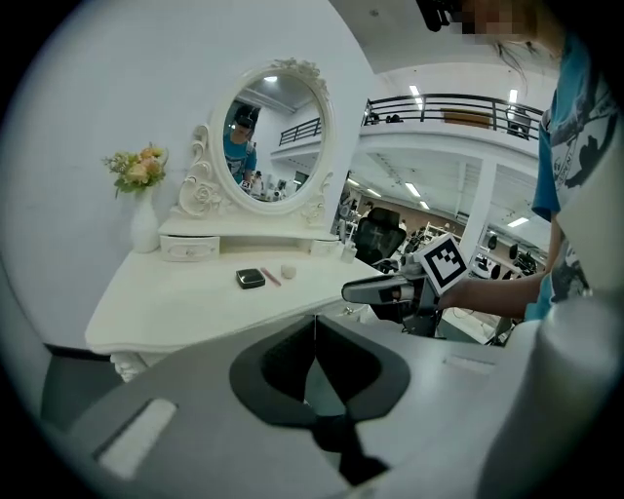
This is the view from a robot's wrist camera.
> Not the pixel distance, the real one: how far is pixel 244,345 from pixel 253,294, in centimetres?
Approximately 30 cm.
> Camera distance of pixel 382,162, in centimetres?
Approximately 330 cm.
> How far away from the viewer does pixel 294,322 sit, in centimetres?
Approximately 9 cm.
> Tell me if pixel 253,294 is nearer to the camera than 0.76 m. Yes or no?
Yes.
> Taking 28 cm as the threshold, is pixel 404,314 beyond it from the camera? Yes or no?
No.
